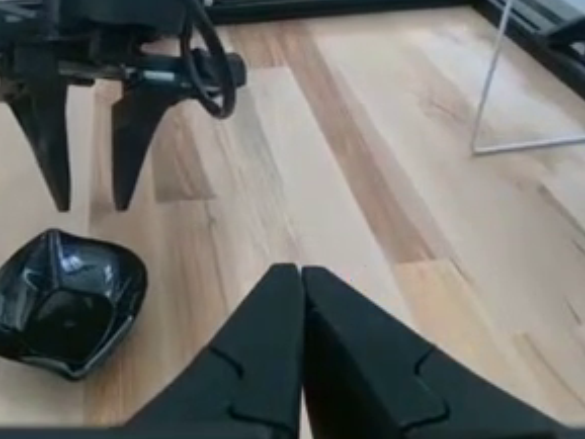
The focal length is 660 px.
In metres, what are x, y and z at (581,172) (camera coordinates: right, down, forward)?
(0.202, -0.033, 0.479)

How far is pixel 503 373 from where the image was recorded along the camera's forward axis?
34.0 cm

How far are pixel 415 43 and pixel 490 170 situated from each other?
0.21m

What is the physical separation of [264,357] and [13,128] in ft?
1.61

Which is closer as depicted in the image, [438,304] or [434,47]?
[438,304]

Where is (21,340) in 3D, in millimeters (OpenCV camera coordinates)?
(-132, 59, 315)

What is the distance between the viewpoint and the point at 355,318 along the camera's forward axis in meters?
0.09

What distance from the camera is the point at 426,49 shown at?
0.63 m

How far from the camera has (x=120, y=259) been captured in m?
0.35

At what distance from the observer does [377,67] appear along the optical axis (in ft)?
1.97

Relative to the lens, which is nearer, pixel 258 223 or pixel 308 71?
pixel 258 223

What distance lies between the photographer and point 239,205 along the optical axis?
438mm

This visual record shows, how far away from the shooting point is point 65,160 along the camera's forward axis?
374mm

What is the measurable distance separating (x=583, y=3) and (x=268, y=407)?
334mm

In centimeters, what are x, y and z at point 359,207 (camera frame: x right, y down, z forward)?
(4.3, -0.8, 44.0)

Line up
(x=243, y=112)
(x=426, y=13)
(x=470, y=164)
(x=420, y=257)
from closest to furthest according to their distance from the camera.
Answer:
(x=420, y=257) → (x=470, y=164) → (x=243, y=112) → (x=426, y=13)

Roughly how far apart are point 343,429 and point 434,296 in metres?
0.31

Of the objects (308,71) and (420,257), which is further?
(308,71)

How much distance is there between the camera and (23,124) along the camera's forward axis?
1.239 feet

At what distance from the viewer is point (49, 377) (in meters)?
0.32

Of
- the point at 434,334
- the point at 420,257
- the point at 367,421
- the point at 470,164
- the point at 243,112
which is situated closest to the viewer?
the point at 367,421

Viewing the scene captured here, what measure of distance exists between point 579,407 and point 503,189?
0.568 ft

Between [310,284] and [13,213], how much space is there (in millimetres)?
376
